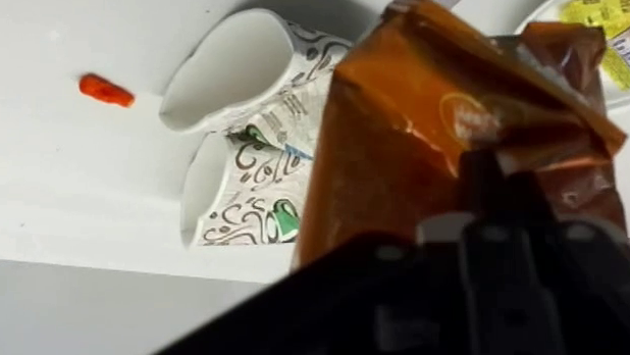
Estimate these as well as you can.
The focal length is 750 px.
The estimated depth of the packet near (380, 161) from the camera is 16.6 centimetres.
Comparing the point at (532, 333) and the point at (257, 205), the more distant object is the point at (257, 205).
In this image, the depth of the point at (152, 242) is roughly 56.5 centimetres.
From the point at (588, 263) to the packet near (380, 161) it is 6.0 centimetres.
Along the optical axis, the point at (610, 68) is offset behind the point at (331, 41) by 7.6 centimetres.
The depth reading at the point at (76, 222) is 52.2 centimetres.
